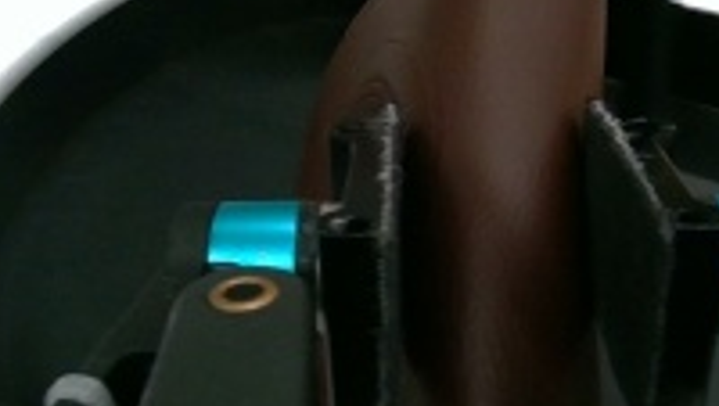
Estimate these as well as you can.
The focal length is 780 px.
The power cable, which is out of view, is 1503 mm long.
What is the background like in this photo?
It is a dark, nearly black area with a curved rim, and white shows beyond it in the top corners.
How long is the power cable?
1503 mm
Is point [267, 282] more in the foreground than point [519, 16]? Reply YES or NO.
YES
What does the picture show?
It shows a close-up of a black gripper with its two jaws on either side of a smooth brown object.
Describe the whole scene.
A smooth, dark brown object with a curved side sits between two black gripper jaws with rough, fuzzy-edged pads. At the left, the gripper has a shiny bright blue cylindrical part and a dark arm with a brass-coloured ring. Behind it all is a dark area with a curved edge, with white beyond it in the upper corners.
